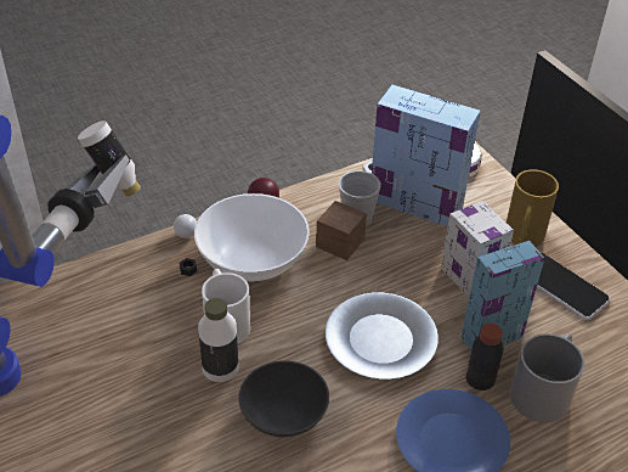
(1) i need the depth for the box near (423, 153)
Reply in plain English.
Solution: 4.9 feet or so.
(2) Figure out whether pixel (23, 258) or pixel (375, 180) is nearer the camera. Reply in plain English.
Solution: I'd say pixel (23, 258).
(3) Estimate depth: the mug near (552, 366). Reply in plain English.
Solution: Approximately 4.3 feet.
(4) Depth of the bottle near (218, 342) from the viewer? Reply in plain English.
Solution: Around 4.1 feet.
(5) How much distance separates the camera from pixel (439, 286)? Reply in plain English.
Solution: The camera is 4.8 feet from pixel (439, 286).
